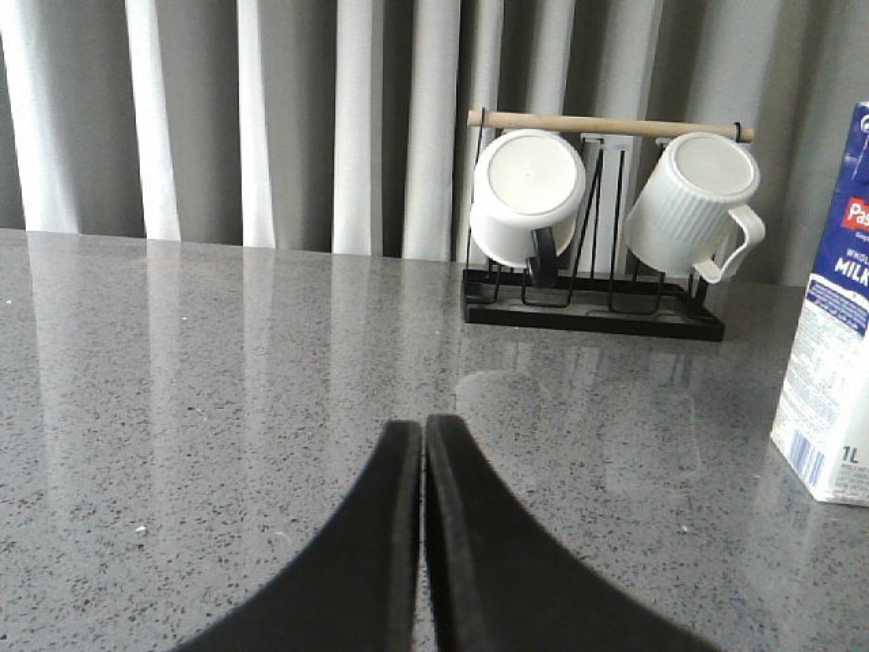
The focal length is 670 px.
<question>Assuming grippers parked at each side edge of the image and the closer one picks things up, will the left gripper pick up the cup?
A: yes B: no</question>
<answer>B</answer>
<question>If the cup slid sideways at a constant speed, which way, right or left, would get it out of the photo later?
A: right B: left</question>
<answer>B</answer>
